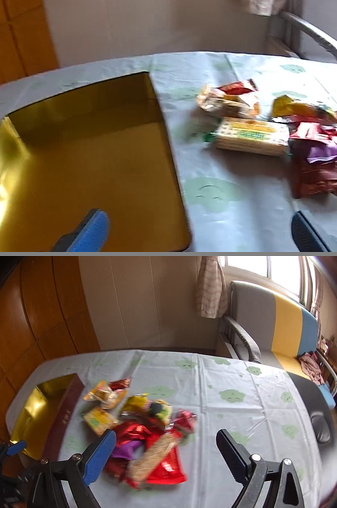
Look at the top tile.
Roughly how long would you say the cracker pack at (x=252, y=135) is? 89 mm.
